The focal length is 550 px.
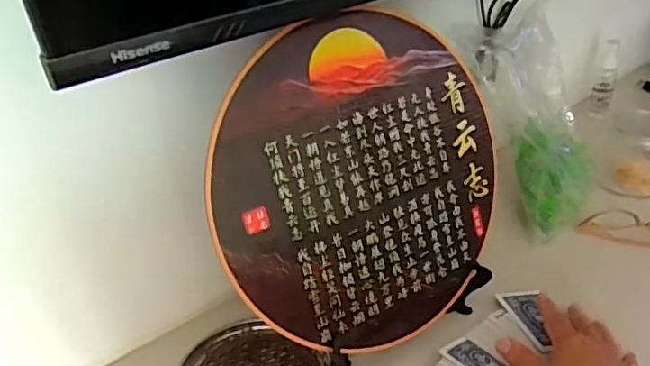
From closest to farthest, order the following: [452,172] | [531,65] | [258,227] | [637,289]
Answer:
[258,227] → [452,172] → [531,65] → [637,289]

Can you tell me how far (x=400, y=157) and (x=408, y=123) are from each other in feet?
0.104

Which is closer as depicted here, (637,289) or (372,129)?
(372,129)

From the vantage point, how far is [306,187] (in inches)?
17.88

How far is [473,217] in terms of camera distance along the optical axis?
55.8cm

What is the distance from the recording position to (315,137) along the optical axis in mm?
455

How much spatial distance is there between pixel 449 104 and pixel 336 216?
0.164m

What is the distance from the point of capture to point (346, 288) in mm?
480

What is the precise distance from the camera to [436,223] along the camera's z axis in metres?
0.526

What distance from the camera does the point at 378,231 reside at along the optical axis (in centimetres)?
49.0

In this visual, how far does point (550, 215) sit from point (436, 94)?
0.874 ft

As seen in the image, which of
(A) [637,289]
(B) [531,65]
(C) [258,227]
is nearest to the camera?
(C) [258,227]

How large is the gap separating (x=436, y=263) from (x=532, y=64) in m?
0.384

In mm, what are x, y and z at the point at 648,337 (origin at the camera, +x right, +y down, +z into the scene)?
(596, 283, 965)

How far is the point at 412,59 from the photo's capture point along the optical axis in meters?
0.501

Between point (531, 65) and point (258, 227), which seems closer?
point (258, 227)

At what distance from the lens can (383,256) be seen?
495 millimetres

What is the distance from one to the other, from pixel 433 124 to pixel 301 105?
5.49 inches

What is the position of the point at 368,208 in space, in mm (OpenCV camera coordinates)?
(39, 23, 483)

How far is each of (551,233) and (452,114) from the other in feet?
0.847

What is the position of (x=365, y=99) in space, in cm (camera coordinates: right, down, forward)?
(3.6, -7.1, 47.9)

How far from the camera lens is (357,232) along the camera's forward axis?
48.0 centimetres

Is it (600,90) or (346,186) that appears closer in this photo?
(346,186)
